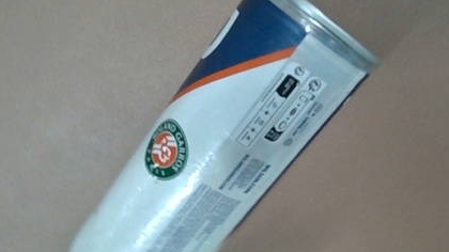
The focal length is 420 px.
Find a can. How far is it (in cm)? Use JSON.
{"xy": [281, 67], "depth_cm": 18.0}
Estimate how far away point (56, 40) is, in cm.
25.5
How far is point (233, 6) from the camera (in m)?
0.242
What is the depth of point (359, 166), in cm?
27.0
